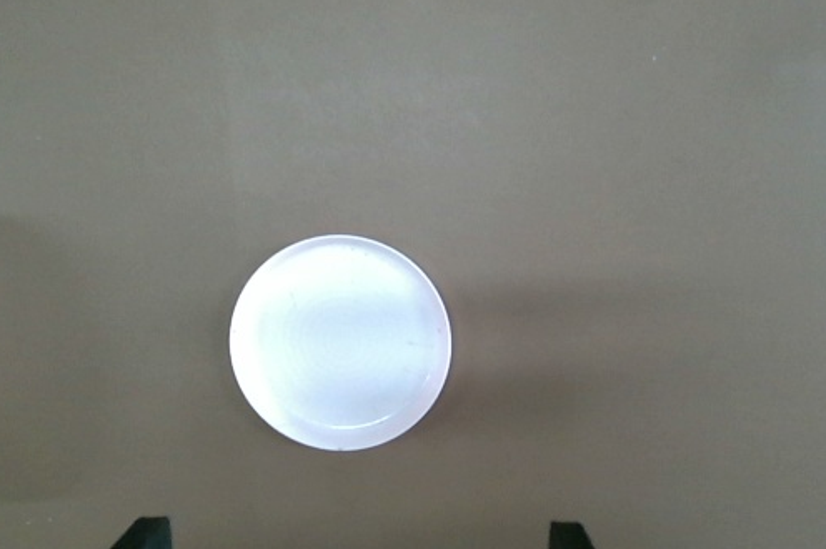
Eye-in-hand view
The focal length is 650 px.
For a 0.4m opening, is the pink plate narrow enough? Write 1 for yes and 0 for no.
1

What's the camera's distance to the pink plate? No need to be exact.
The depth is 0.55m.

